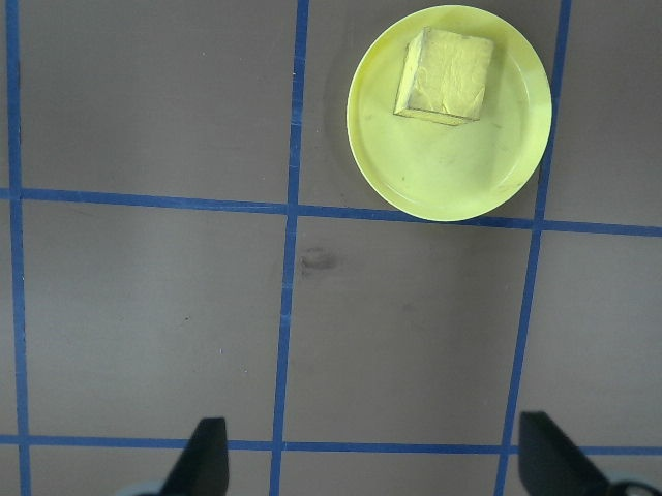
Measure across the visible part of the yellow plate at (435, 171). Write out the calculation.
True size ≈ 18.4 cm
Edges: (347, 113), (550, 113)
Apparent size = 550 - 347 = 203 px
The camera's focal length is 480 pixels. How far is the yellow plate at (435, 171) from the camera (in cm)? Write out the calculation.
Depth = focal length * true size / apparent size = 480 * 18.4 / 203 = 43.5 cm
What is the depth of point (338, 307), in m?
0.461
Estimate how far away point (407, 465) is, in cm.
49.7
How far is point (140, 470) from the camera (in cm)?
47.5
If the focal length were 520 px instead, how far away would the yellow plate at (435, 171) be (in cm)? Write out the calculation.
Depth = focal length * true size / apparent size = 520 * 18.4 / 203 = 47.1 cm
